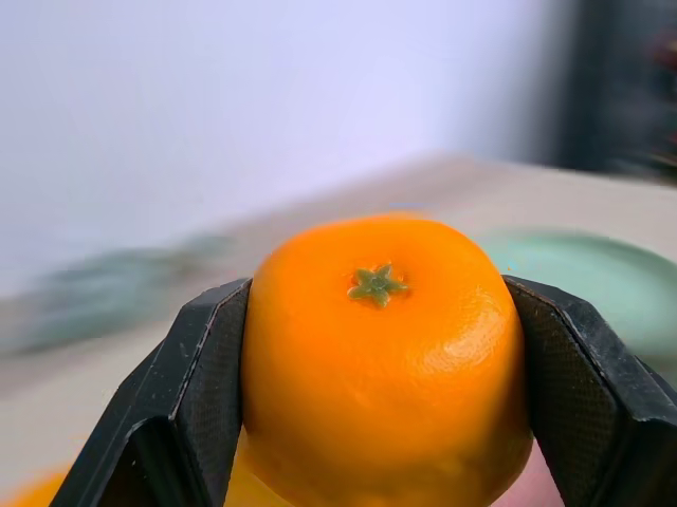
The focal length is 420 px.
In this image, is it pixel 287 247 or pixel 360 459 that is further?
pixel 287 247

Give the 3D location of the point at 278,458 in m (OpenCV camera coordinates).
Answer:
(-0.011, 0.037, 0.076)

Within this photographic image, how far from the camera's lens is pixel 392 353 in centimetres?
7.1

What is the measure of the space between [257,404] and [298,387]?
0.42 inches

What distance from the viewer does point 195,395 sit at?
0.063 metres

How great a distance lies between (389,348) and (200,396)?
3.2 centimetres

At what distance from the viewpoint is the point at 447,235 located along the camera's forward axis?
9.5 cm

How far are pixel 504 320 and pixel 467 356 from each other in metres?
0.012

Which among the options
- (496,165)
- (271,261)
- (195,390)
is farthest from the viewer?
(496,165)

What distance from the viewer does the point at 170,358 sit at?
65 millimetres

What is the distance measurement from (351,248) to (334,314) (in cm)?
1.9

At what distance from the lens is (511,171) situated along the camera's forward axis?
77.6 centimetres

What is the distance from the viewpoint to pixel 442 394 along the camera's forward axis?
6.9 centimetres

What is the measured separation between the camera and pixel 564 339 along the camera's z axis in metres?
0.068

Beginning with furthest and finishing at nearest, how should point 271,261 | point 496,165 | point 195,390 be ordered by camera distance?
point 496,165 → point 271,261 → point 195,390

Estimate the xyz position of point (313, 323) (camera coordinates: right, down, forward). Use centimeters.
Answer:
(-0.5, 1.3, 7.6)

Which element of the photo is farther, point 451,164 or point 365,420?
point 451,164

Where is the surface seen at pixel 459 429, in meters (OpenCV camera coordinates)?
(0.020, 0.030, 0.070)

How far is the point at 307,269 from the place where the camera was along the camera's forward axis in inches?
3.42

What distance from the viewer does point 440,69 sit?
834 mm

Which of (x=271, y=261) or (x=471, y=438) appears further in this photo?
(x=271, y=261)

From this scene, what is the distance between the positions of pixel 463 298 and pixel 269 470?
0.050 m

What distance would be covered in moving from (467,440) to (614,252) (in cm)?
42.6
